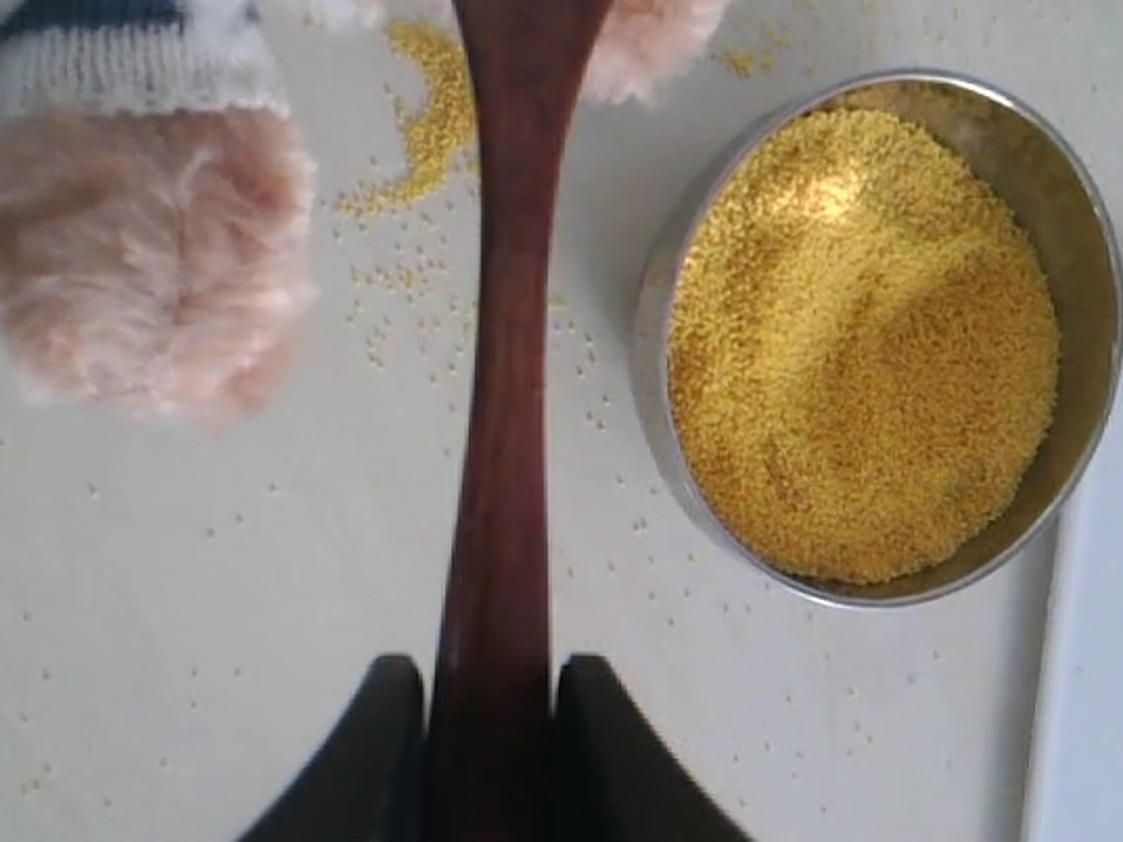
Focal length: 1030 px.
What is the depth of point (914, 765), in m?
0.374
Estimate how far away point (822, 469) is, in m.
0.289
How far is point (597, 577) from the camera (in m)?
0.330
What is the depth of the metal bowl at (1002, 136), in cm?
26.9
